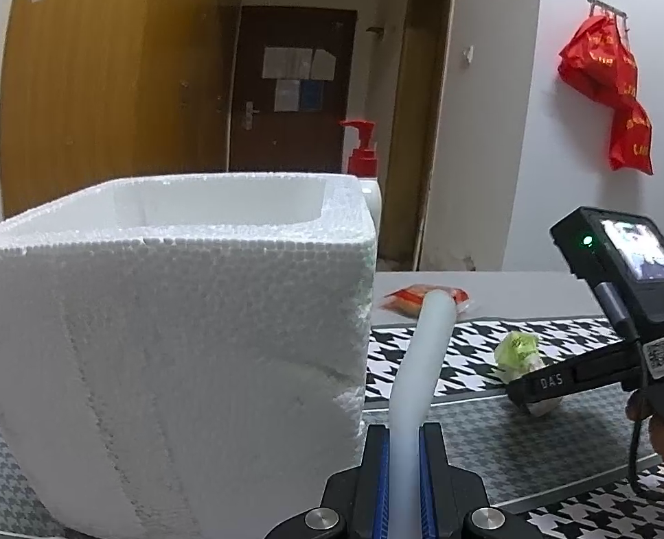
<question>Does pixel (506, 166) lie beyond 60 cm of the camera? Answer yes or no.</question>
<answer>Yes.</answer>
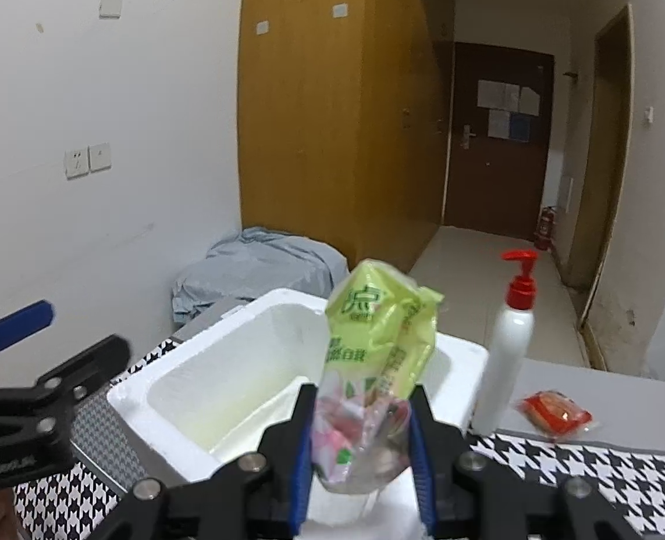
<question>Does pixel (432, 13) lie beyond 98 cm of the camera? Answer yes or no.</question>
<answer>Yes.</answer>
